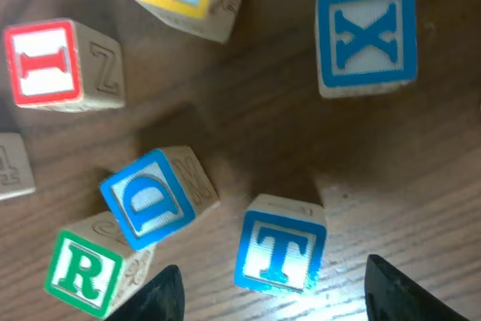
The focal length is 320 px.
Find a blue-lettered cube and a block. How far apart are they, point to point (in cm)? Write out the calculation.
Blue-lettered cube: pixel (284, 225), depth ≈ 11.2 cm
Block: pixel (64, 57), depth ≈ 11.7 cm
Difference across the image ≈ 10.3 cm
Depth difference = 11.7 - 11.2 = 0.5 cm
Straight-line distance = √(difference across the image² + depth difference²) = √(10.3² + 0.5²) = 10.3 cm
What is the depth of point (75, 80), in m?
0.118
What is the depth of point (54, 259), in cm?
12.7
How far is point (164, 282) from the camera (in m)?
0.082
